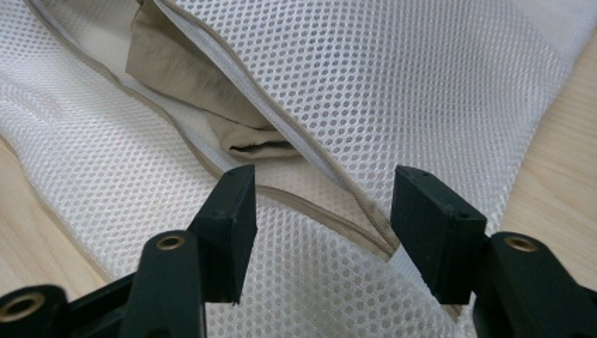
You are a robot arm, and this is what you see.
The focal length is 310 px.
What's the depth to the beige cloth at pixel (x=190, y=78)? Measure in centimetres. Tell me briefly.
=> Close to 19.4 centimeters.
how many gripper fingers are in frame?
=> two
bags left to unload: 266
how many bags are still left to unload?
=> There are 266 bags left to unload.
Compute the norm of the vector from the beige cloth at pixel (x=190, y=78) to the surface at (x=475, y=131). Measure in centimetres. Tell me briefly.
=> About 17.4 centimeters.
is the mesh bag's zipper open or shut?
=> open
distance from the surface at (x=126, y=166) to the surface at (x=534, y=120)? Measure in centimetres. Tell me briefly.
=> Looks like 24.6 centimeters.
Along the viewing direction, how far away is the surface at (x=534, y=120)? Measure in centimetres. Tell me briefly.
=> Looks like 19.2 centimeters.
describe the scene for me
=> A white mesh bag with a beige zipper lies on a light wood-grain surface. A tan piece of fabric shows through the bag's opening. Two black gripper fingers reach in from the bottom left and bottom right.
